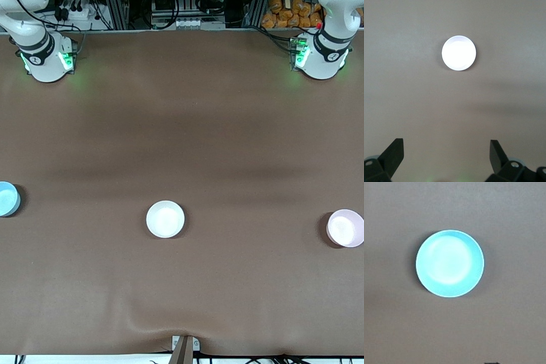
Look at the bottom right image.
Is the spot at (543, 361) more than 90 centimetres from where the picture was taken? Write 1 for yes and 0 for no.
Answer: 0
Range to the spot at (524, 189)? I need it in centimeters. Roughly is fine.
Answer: 61 centimetres
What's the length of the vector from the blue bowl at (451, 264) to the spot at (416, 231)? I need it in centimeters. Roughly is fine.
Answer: 9 centimetres
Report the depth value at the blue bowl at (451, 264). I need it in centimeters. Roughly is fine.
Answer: 61 centimetres
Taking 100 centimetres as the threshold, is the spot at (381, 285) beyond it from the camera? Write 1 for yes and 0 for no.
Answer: 0
